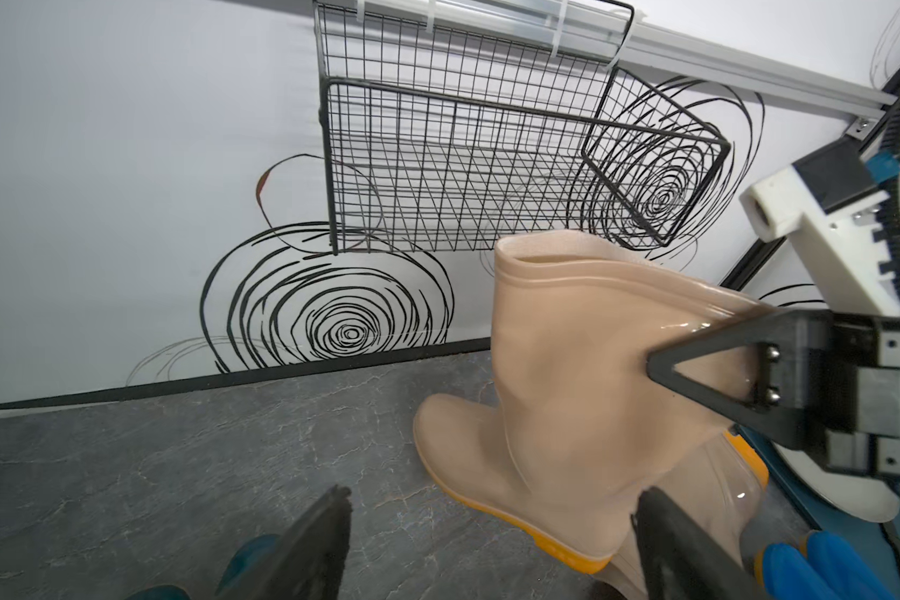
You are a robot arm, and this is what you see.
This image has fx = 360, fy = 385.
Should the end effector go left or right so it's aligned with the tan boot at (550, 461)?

right

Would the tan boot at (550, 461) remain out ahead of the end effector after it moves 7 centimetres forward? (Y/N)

Y

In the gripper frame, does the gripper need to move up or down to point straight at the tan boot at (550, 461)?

down

